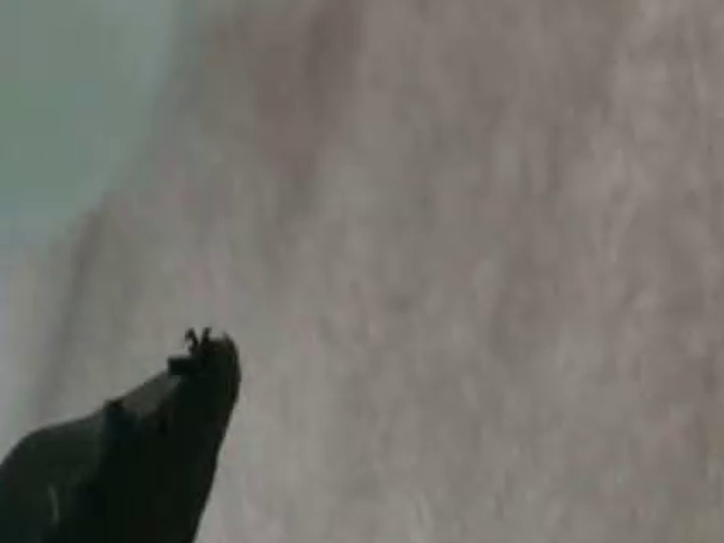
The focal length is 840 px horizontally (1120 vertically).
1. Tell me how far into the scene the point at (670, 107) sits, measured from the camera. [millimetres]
314 millimetres.
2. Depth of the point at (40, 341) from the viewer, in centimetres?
54.8 centimetres.
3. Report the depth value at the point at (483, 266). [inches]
14.1 inches.
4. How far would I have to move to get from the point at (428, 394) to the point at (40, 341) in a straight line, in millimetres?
289 millimetres.
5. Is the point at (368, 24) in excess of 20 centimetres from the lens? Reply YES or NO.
YES.
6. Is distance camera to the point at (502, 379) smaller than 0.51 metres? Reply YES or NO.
YES.
